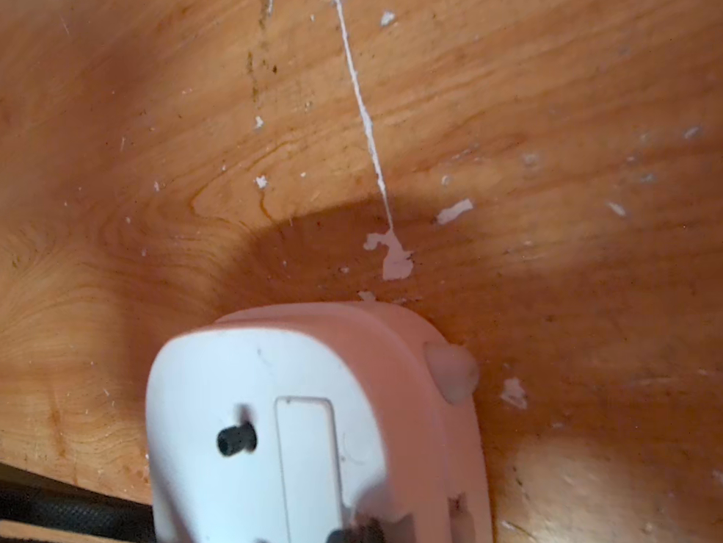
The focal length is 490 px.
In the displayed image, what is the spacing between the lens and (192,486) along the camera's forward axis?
0.412 feet

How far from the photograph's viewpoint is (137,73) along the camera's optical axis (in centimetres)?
21.3

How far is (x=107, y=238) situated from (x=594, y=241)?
8.46 inches

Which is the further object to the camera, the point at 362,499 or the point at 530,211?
the point at 530,211

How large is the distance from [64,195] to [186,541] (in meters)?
0.203

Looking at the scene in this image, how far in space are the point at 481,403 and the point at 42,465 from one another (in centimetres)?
29.8

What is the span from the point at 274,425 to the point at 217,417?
19mm

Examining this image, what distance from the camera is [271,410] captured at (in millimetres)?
105

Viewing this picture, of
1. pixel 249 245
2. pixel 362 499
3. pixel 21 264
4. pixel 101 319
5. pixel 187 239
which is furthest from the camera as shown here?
pixel 21 264

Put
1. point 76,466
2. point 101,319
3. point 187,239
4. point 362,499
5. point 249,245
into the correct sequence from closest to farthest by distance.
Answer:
point 362,499 → point 249,245 → point 187,239 → point 101,319 → point 76,466

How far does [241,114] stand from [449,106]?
3.17 inches

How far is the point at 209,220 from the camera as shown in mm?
187

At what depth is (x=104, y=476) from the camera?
0.820 feet

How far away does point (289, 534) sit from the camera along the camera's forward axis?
4.17 inches

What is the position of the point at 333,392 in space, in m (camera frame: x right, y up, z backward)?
(-0.006, -0.022, -0.096)

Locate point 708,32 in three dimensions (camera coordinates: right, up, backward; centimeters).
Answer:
(6.5, 4.1, -9.3)

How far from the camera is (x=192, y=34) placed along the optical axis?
188 millimetres

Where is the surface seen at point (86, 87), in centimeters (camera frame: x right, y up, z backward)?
(-13.4, 8.3, -24.1)

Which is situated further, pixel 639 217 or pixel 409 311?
pixel 409 311

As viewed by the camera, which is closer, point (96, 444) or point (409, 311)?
point (409, 311)

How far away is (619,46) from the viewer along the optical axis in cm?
10.2

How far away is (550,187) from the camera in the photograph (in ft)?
0.364
